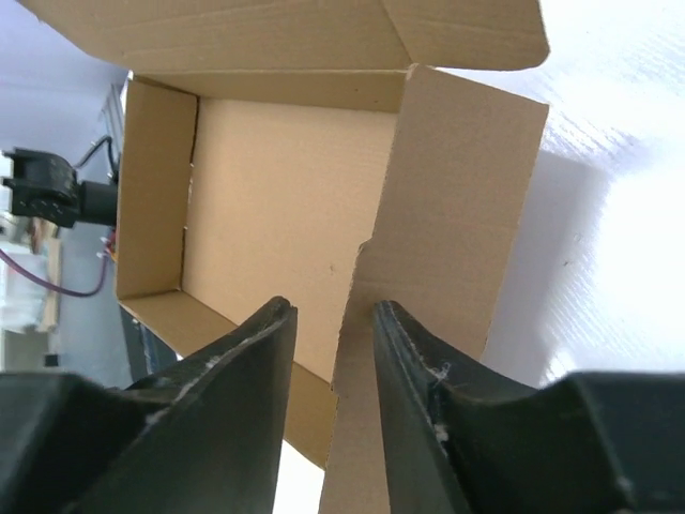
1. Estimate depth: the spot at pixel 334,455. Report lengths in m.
0.151 metres
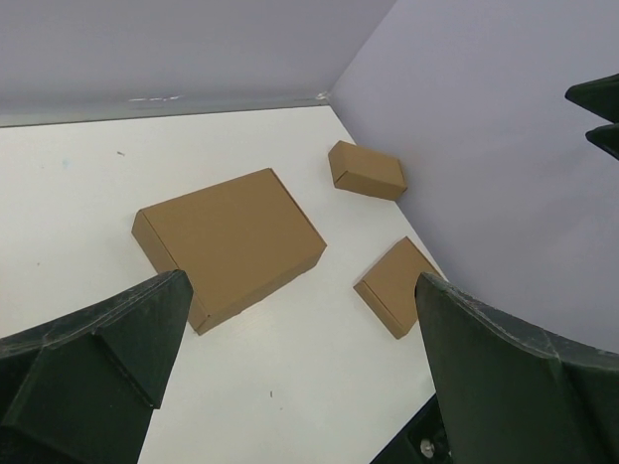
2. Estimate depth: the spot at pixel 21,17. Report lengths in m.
0.500 metres
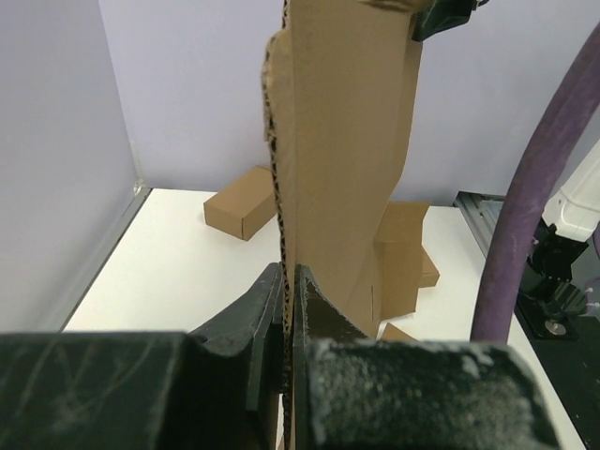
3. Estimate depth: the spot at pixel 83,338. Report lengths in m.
0.034 metres
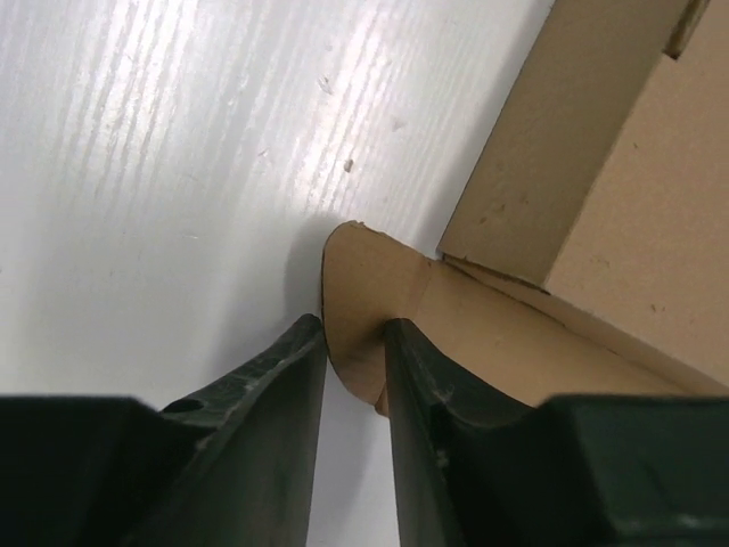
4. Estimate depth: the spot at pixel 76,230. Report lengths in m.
0.134 metres
